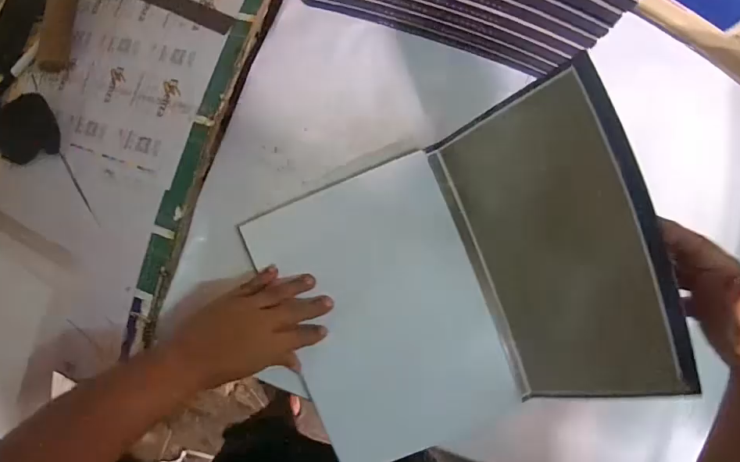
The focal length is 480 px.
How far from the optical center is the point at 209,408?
1218 mm

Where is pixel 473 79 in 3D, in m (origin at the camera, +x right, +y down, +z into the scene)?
(0.117, -0.171, 0.515)

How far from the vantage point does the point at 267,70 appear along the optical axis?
515mm

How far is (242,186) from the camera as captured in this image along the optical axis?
501 millimetres

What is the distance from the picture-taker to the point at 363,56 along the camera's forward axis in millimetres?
518

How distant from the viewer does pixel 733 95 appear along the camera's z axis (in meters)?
0.509

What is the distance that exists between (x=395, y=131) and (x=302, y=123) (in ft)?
0.330

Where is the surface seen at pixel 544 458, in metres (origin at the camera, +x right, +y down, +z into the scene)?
(0.207, 0.259, 0.489)

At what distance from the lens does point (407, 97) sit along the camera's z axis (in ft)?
1.673

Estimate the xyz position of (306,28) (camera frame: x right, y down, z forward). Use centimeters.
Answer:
(-7.0, -23.4, 51.8)

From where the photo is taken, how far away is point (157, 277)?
468 mm

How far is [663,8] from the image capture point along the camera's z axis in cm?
54.3

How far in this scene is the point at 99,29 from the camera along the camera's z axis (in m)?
0.470
